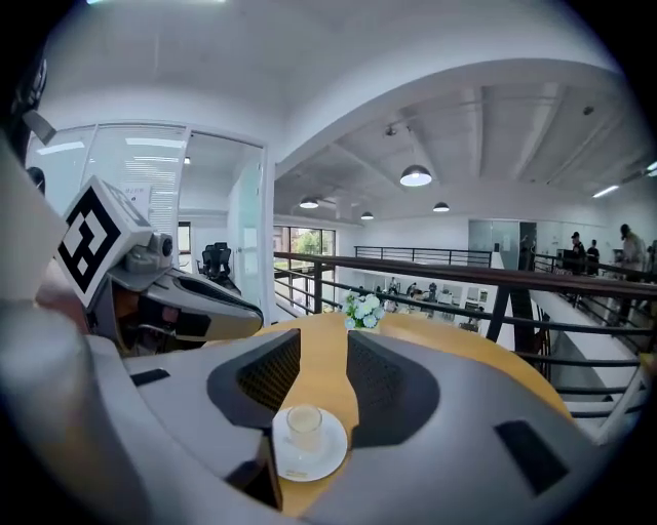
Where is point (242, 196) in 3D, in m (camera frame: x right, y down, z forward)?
(-1.410, -1.049, 2.339)

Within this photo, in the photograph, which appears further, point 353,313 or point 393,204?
point 393,204

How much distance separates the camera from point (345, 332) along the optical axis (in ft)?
1.856

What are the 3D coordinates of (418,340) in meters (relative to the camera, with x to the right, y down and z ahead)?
(0.332, 0.300, 0.474)

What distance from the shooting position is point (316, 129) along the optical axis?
128.7 centimetres

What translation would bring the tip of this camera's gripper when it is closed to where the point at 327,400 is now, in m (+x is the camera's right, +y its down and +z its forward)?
(0.011, 0.269, 0.172)

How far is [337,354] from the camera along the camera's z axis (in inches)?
17.42

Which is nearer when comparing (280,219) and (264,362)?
(264,362)

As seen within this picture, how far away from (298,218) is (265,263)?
141.92 inches

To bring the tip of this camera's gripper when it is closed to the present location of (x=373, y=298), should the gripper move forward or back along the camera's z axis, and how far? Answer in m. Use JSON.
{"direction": "forward", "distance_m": 0.345}

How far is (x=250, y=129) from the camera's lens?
1513mm

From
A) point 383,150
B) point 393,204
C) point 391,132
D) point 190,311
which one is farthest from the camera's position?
point 393,204

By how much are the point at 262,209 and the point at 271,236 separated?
354mm

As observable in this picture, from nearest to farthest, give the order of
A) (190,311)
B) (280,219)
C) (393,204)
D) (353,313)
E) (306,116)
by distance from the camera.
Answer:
(190,311)
(353,313)
(306,116)
(280,219)
(393,204)

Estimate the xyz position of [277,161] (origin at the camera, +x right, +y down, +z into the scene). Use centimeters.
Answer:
(-65.5, -130.8, 184.6)

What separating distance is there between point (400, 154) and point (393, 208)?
2935 mm

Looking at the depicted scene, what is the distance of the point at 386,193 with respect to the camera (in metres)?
5.927

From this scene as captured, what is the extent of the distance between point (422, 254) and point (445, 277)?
6.008m

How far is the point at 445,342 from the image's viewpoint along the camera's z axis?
0.435 m

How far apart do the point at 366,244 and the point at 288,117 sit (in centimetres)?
638.0

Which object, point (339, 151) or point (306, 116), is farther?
point (339, 151)

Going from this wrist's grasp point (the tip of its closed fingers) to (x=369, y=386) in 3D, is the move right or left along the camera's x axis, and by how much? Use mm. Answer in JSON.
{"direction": "right", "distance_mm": 32}

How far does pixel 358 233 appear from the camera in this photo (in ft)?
24.336

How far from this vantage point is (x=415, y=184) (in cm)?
237.3

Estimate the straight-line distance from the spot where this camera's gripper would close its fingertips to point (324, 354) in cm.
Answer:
42.2

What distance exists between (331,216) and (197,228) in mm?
4574

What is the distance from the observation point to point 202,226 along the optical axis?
12.100ft
